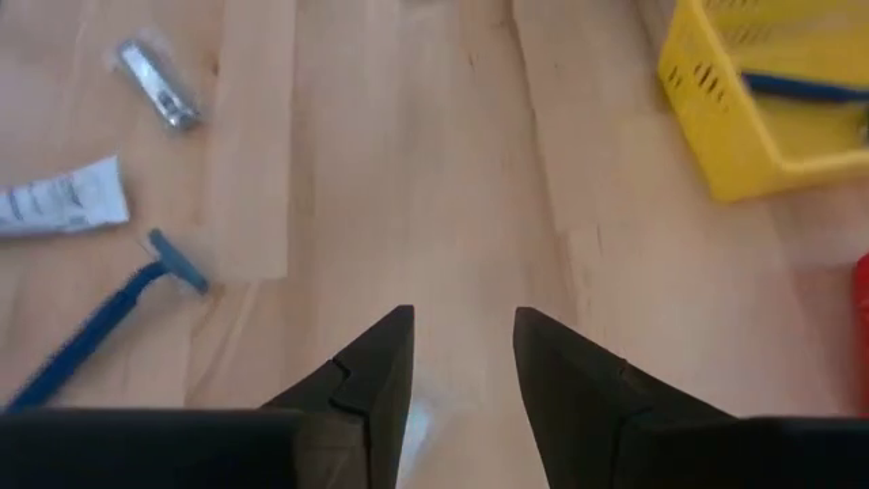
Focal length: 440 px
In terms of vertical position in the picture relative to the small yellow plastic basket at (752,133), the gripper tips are further down.
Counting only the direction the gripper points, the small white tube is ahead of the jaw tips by 5 in.
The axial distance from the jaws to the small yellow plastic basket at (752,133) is 4 in.
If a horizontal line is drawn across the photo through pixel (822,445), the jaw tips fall above it.
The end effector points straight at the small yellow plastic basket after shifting 5 in to the right and 1 in up.
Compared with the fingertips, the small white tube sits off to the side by 8 in to the left.
